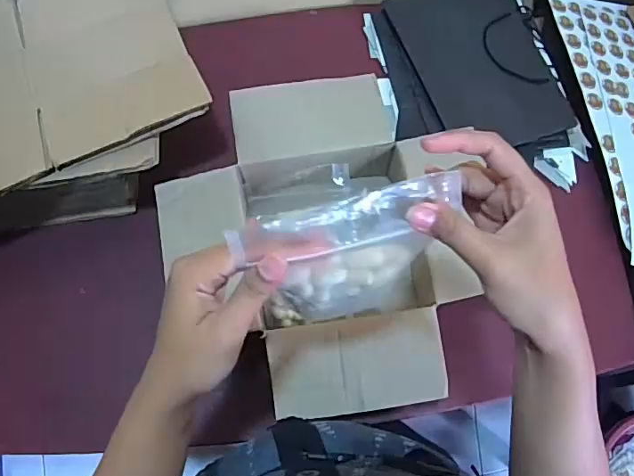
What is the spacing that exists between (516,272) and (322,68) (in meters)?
0.58

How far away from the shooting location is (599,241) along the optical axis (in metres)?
0.76

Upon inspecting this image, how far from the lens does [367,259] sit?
374mm

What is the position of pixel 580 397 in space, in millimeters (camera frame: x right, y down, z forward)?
(178, 104, 323)

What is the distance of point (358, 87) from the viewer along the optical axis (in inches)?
27.13

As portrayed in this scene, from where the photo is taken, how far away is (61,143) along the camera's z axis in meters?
0.59

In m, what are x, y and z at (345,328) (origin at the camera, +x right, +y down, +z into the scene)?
(0.032, 0.098, 0.593)

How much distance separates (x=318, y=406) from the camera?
0.57 m

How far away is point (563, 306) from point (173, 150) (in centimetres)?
62.0

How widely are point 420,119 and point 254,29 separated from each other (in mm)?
303

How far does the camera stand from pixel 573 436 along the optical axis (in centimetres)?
32.9

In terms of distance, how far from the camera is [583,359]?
31.9cm

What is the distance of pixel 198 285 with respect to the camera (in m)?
0.32

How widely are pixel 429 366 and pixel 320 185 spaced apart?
272 mm

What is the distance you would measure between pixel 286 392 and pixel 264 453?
0.279ft

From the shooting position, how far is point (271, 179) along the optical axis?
69.2 cm

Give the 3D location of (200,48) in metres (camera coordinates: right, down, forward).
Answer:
(-0.178, -0.298, 0.807)
